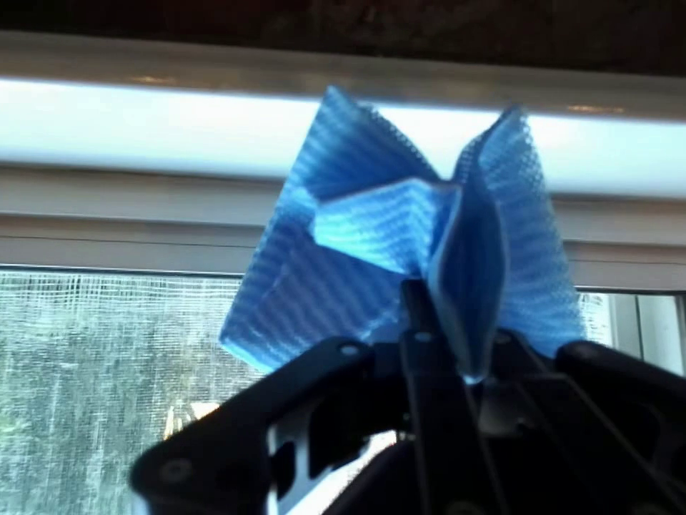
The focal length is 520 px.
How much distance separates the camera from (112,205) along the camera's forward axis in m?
0.27

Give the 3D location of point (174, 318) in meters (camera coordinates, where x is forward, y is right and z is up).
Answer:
(0.306, -0.099, -0.036)

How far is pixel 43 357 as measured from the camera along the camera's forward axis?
0.29 metres

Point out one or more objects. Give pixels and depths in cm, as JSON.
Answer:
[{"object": "cloth", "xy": [314, 286], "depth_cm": 16.3}]

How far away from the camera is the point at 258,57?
0.19m

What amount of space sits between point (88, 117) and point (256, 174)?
0.08 m

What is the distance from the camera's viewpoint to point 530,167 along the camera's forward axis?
0.15m

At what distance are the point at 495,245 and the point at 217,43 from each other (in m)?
0.13

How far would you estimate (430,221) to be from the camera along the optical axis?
0.482ft

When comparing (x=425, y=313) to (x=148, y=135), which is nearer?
(x=425, y=313)

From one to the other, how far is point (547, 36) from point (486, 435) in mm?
196

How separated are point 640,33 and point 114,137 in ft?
0.77

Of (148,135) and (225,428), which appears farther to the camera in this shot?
(148,135)

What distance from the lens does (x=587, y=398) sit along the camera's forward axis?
97 millimetres

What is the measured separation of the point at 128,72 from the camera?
0.18 meters

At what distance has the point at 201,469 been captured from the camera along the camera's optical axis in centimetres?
8.5

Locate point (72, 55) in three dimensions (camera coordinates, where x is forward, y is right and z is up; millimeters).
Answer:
(177, -92, 69)
